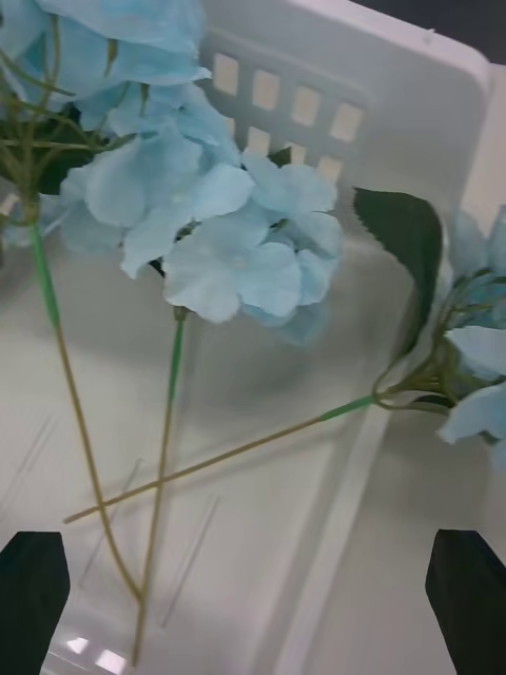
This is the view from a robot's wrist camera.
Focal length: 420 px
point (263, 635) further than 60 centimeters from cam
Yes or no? No.
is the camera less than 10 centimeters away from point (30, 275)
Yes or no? No.
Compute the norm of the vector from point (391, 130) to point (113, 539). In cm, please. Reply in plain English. Estimated: 27.7 centimeters.
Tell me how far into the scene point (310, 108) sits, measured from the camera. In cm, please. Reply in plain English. Point (310, 108) sits about 23.3 centimeters away.
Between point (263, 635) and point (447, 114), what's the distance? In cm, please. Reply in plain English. Around 29.4 centimeters.
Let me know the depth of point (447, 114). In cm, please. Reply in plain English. Maybe 20.6 centimeters.
